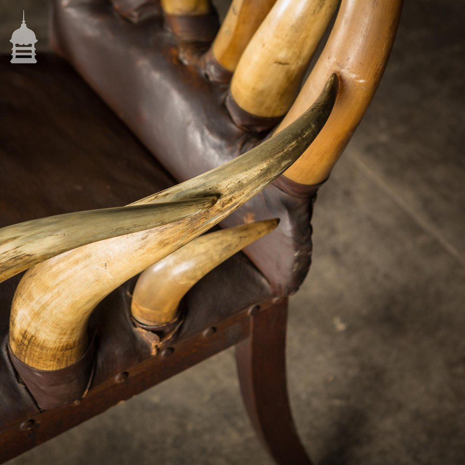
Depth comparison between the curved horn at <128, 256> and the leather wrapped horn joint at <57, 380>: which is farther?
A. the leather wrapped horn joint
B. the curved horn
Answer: A. the leather wrapped horn joint
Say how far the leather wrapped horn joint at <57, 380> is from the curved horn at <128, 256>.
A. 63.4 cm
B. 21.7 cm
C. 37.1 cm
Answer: B. 21.7 cm
